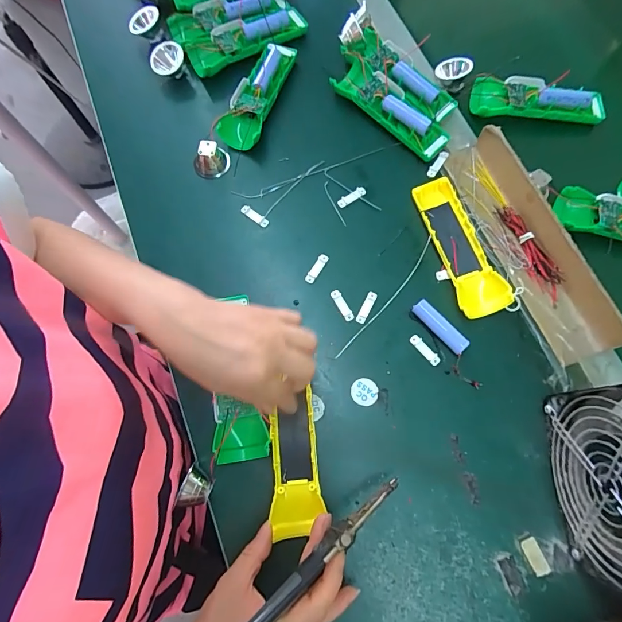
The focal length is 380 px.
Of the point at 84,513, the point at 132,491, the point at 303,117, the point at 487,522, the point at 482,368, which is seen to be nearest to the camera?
the point at 84,513

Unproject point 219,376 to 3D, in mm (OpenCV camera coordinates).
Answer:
(-66, 47, 276)

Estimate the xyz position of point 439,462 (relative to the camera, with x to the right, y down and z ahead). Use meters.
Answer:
(0.125, 0.148, 0.372)

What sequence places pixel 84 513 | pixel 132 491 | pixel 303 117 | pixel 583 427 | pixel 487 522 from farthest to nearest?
pixel 303 117 → pixel 487 522 → pixel 583 427 → pixel 132 491 → pixel 84 513

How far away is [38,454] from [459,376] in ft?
1.17

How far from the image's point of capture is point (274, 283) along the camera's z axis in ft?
1.42

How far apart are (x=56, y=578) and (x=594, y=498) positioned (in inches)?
15.03

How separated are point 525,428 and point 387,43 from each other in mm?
496

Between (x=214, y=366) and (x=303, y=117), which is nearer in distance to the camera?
(x=214, y=366)

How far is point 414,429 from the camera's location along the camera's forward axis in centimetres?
37.9

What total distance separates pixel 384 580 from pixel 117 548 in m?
0.23

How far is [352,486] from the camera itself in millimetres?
367

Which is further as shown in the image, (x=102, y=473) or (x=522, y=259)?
(x=522, y=259)

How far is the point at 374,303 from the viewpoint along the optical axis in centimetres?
42.0

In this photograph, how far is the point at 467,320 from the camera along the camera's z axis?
0.41 meters

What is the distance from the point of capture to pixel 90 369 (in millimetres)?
262

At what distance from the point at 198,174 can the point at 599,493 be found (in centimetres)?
51.9

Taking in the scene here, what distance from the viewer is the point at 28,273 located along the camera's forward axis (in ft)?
0.88

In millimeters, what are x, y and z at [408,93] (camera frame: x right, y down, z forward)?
(124, -276, 485)

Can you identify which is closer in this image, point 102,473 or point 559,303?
point 102,473

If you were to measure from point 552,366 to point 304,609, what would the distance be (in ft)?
1.07

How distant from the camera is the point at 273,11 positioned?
1.786 ft

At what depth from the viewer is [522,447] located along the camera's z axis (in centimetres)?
37.7
